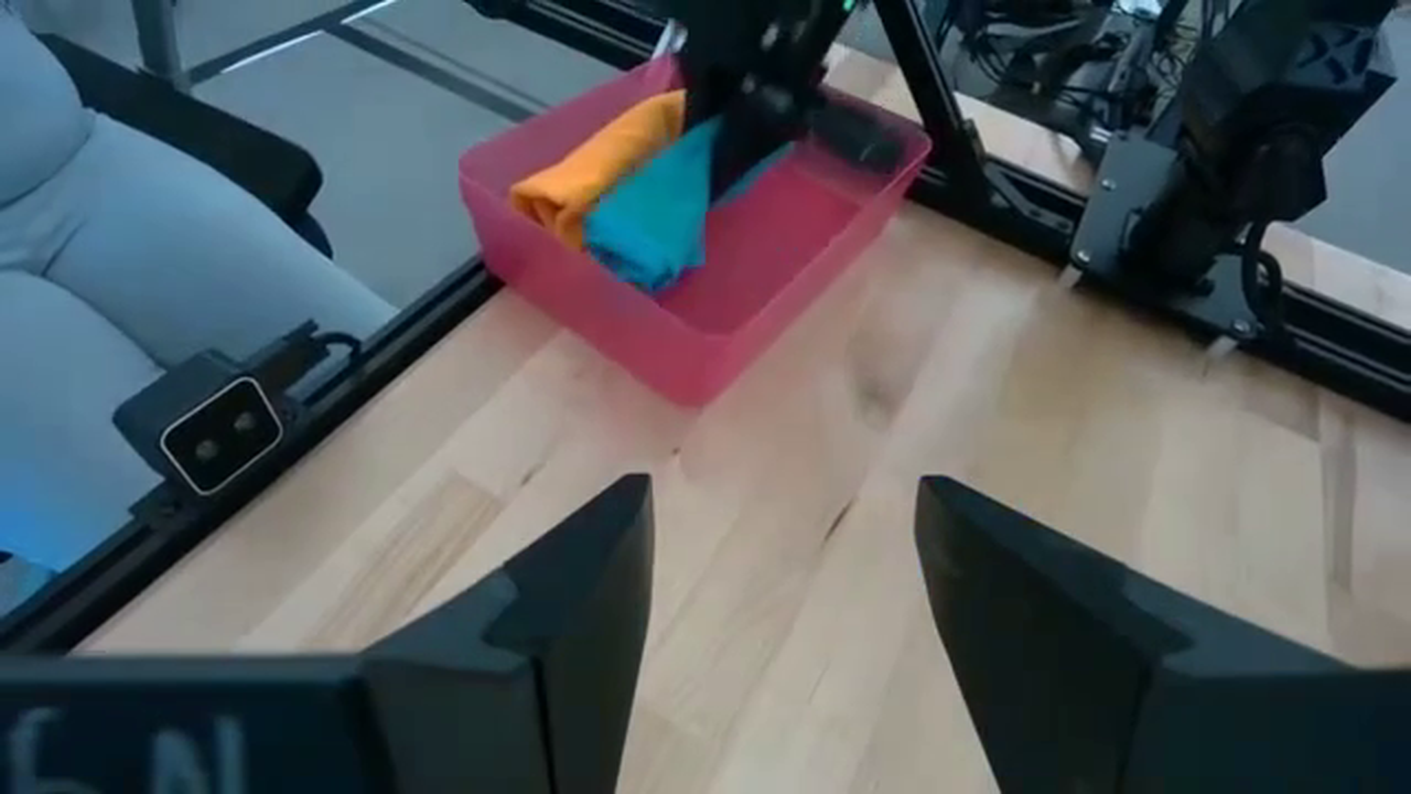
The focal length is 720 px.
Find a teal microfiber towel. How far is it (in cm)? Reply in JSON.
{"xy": [644, 223], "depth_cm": 38.3}
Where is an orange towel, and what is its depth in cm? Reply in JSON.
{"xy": [556, 197], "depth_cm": 38.0}
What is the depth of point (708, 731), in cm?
28.9
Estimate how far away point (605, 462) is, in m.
0.359
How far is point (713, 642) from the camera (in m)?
0.312
